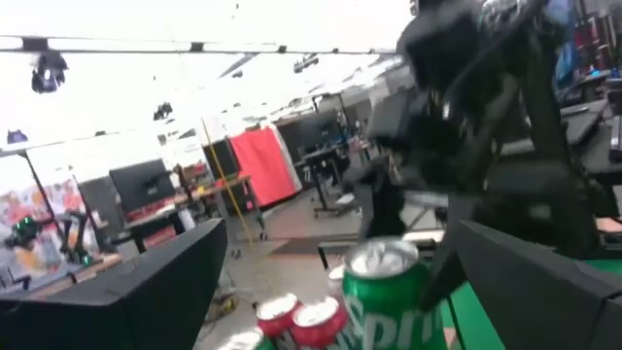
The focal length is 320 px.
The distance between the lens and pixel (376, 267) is 20.8 cm.
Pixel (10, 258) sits 281.7 cm from the camera.
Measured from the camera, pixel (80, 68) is 391.4 cm away.
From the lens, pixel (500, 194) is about 18.9 cm away.
